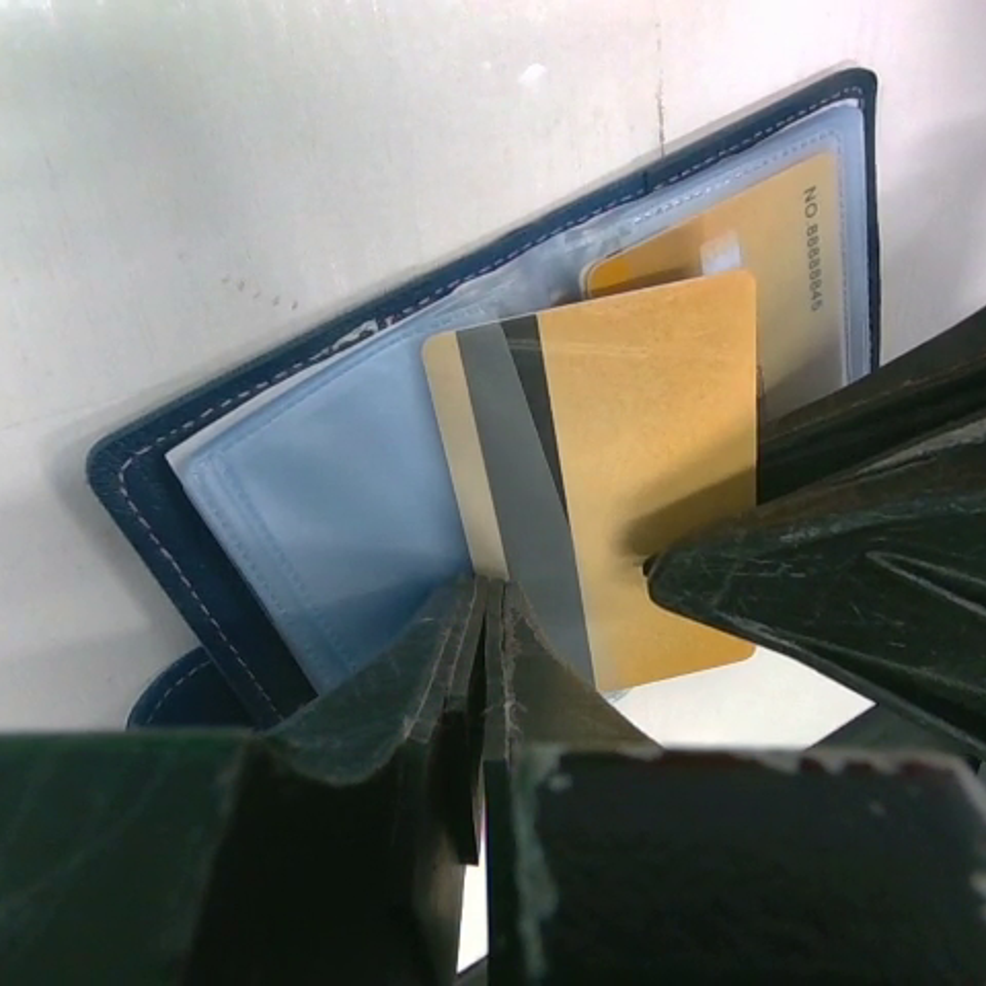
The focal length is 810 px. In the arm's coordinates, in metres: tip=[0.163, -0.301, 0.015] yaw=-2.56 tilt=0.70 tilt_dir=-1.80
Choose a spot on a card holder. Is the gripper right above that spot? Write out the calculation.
Card holder: pixel (220, 586)
Going straight down, the gripper lands at: (470, 574)
Gap right in the picture ~ -0.046 m
Gap up in the picture ~ 0.014 m
Picture right, in the arm's axes = (cos(yaw), sin(yaw)) = (cos(-2.56), sin(-2.56)) = (-0.836, -0.549)
Picture up, in the arm's axes = (-sin(yaw), cos(yaw)) = (0.549, -0.836)
Move = gap right * picture right + gap up * picture up = -0.046 * (-0.836, -0.549) + 0.014 * (0.549, -0.836) = (0.046, 0.014) m
Target = tip + move = (0.163, -0.301) + (0.046, 0.014) = (0.209, -0.287) m
Distance to move = sqrt(0.046**2 + 0.014**2) = 0.048 m
Lined up (within 0.02 m)? 0.048 >= 0.02, so no
